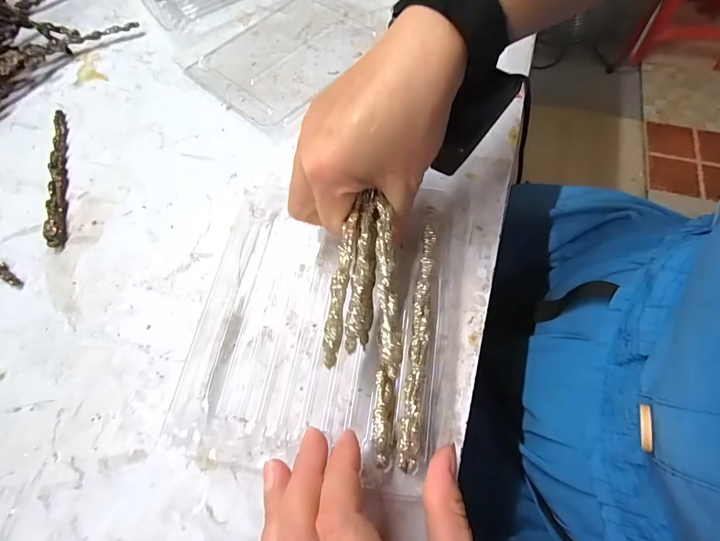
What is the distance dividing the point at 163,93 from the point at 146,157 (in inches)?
3.08

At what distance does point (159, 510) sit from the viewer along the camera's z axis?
19.9 centimetres

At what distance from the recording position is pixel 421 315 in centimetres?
21.5

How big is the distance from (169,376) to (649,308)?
29.4 centimetres

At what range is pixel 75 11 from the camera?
41.7cm

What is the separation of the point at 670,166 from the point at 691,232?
1.199m

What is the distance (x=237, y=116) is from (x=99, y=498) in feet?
0.946

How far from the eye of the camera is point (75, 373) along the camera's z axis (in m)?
0.234

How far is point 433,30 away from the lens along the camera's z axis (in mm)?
167

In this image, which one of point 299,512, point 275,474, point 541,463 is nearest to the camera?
point 299,512

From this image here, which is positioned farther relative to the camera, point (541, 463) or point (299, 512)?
point (541, 463)

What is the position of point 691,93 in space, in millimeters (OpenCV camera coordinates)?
(1164, -622, 1310)

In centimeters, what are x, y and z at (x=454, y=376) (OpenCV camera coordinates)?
(5.6, 6.2, 22.1)

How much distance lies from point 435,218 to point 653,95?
5.014ft

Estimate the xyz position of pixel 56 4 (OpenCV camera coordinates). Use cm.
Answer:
(-34.2, -30.0, 42.1)

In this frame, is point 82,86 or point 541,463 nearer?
point 541,463

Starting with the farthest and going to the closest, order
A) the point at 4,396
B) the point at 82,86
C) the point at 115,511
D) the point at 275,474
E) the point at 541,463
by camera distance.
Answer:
the point at 82,86, the point at 541,463, the point at 4,396, the point at 115,511, the point at 275,474

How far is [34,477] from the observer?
0.208 metres

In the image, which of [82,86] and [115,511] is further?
[82,86]

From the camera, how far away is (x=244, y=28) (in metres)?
0.389

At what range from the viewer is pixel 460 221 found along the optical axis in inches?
10.53

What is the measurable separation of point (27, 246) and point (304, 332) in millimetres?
224

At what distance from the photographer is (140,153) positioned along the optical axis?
31.4 centimetres
